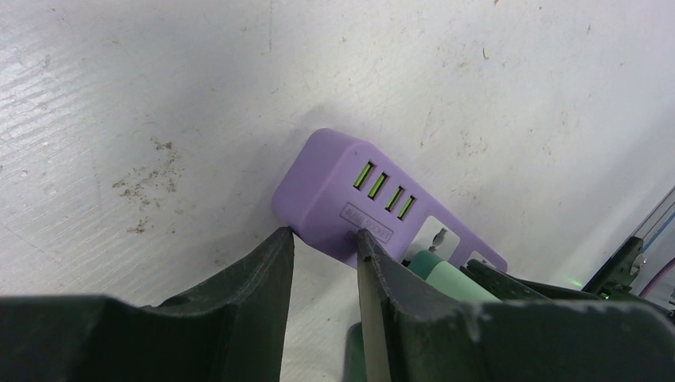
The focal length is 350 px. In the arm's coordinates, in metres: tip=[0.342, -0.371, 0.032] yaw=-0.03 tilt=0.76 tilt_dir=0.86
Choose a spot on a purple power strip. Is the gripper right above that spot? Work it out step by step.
Purple power strip: pixel (326, 203)
Spot straight below the gripper: (323, 234)
Error right in the picture ≈ -0.002 m
Error up in the picture ≈ 0.017 m
Picture right, in the arm's axes = (cos(yaw), sin(yaw)) = (cos(-0.03), sin(-0.03)) = (1.000, -0.030)
Picture up, in the arm's axes = (-sin(yaw), cos(yaw)) = (0.030, 1.000)
Move = error right × picture right + error up × picture up = -0.002 × (1.000, -0.030) + 0.017 × (0.030, 1.000) = (-0.001, 0.017) m
New position = tip + move = (0.342, -0.371) + (-0.001, 0.017) = (0.341, -0.354) m
Length of the move = √((-0.001)² + 0.017²) = 0.017 m
Lined up (within 0.02 m)? 0.017 < 0.02, so yes
